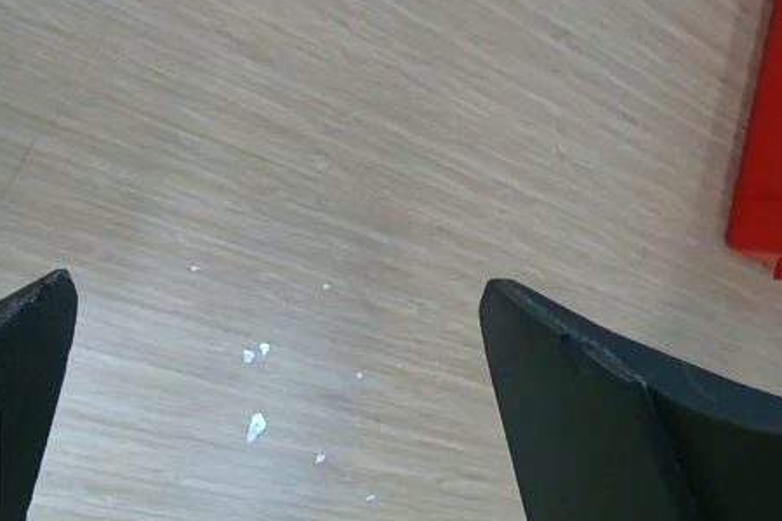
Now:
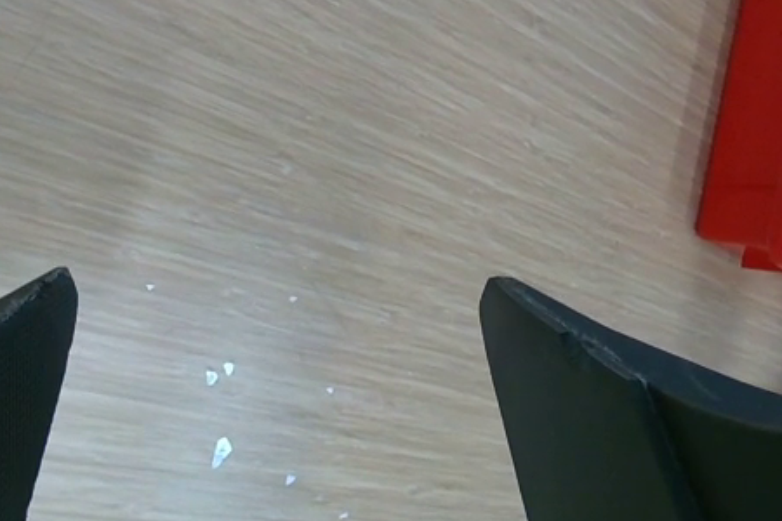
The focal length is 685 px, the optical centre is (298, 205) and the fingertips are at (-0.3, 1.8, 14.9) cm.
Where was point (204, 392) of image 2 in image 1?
[241, 370]
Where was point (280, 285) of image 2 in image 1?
[314, 273]
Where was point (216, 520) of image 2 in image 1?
[249, 491]
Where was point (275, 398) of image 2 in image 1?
[307, 379]
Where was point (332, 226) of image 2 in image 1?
[364, 220]
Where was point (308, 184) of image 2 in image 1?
[342, 180]
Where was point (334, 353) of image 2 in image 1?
[364, 340]
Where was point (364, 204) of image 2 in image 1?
[394, 200]
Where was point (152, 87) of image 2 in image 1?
[200, 86]
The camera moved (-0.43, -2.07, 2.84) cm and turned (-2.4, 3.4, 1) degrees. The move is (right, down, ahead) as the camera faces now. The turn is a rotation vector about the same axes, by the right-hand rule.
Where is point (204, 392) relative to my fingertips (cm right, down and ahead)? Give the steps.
In image 1: (241, 370)
Lens distortion: small
Without the rotation = (241, 370) rotated by (2.4, -3.4, -1) degrees = (203, 342)
Parallax in y = 342 - 392 = -50 px
Pixels from centre = 342 - 205 = 137 px
Depth = (focal length * move down - pixels from centre * move ahead) / parallax = (685 * (-2.07) - 137 * 2.84) / (-50) = (-1417.95 - 389.08) / (-50) = -1807.03 / (-50) = 36.1 cm
Right of the camera = (x - centre x) * depth / focal length = (204 - 298) * 36.1 / 685 = -5.0 cm
Down from the camera = (y - centre y) * depth / focal length = (392 - 205) * 36.1 / 685 = 9.9 cm
From the fingertips = (right, down, depth) - fingertips = (-5.0, 9.9, 36.1) - (-0.3, 1.8, 14.9) = (-4.7, 8.1, 21.2) cm
Would closing now pinch that exact spot? no
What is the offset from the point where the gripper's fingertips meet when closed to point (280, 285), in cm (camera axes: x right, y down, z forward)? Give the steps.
In image 1: (314, 273)
Lens distortion: small
Without the rotation = (314, 273) rotated by (2.4, -3.4, -1) degrees = (274, 244)
Parallax in y = 244 - 285 = -41 px
Pixels from centre = 244 - 205 = 39 px
Depth = (focal length * move down - pixels from centre * move ahead) / parallax = (685 * (-2.07) - 39 * 2.84) / (-41) = (-1417.95 - 110.76) / (-41) = -1528.71 / (-41) = 37.3 cm
Right of the camera = (x - centre x) * depth / focal length = (280 - 298) * 37.3 / 685 = -1.0 cm
Down from the camera = (y - centre y) * depth / focal length = (285 - 205) * 37.3 / 685 = 4.4 cm
From the fingertips = (right, down, depth) - fingertips = (-1.0, 4.4, 37.3) - (-0.3, 1.8, 14.9) = (-0.7, 2.6, 22.4) cm
Would closing now pinch that exact spot? no
